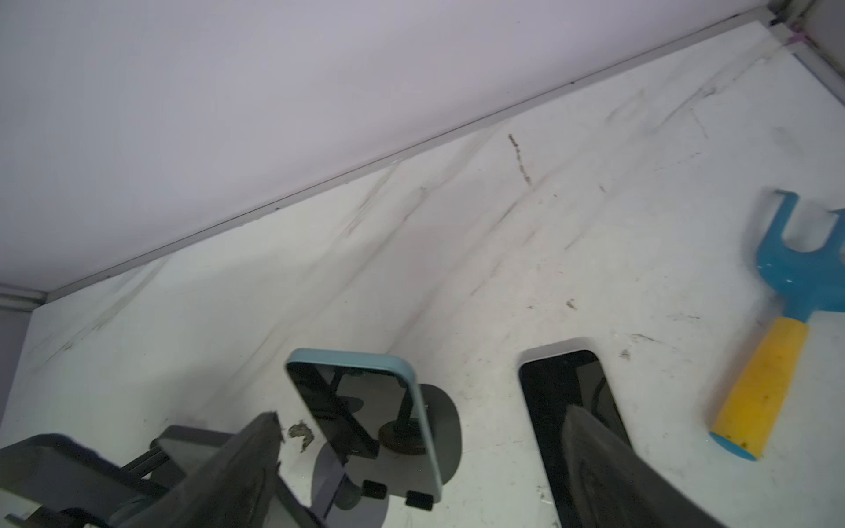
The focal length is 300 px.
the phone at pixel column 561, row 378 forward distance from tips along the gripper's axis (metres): 0.125
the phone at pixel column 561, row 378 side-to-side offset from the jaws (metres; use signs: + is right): 0.124
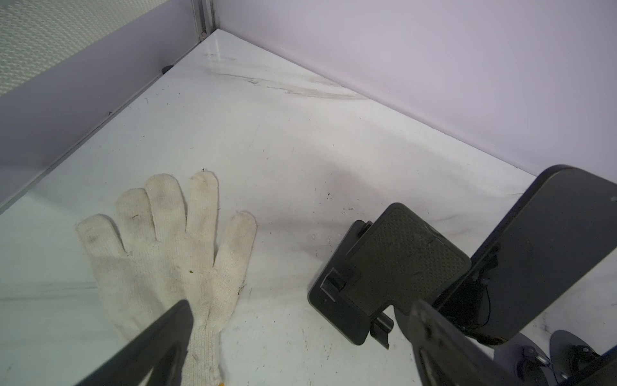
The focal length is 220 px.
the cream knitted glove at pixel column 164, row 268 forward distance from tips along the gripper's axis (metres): 0.094
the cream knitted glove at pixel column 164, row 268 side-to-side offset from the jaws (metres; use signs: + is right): -0.137
